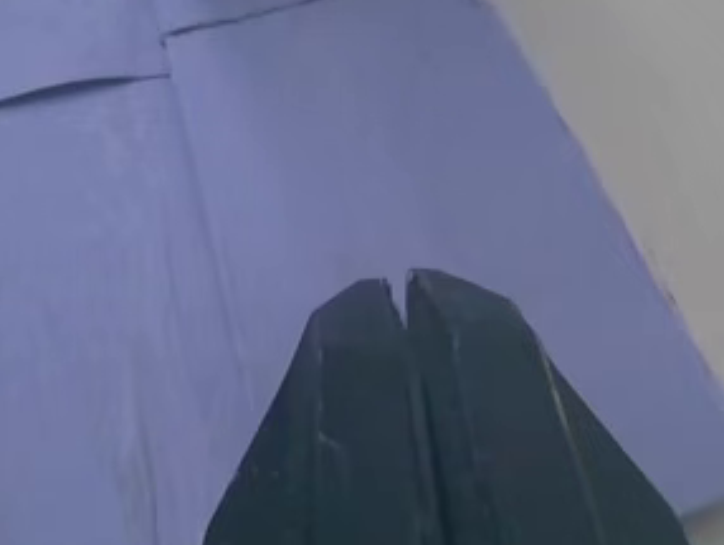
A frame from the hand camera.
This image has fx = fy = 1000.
When you look at this picture and think about how far things are from the camera, which would you say is nearer, the spot at [510, 536] or the spot at [474, 262]? -> the spot at [510, 536]
camera to the spot at [694, 335] distance pls -> 11 centimeters
Depth to the spot at [563, 381], please. -> 8 centimeters
The spot at [558, 51] — depth? -> 13 centimeters
So is the spot at [537, 434] further from the camera than 5.1 centimeters, would you say? True or false? -> true
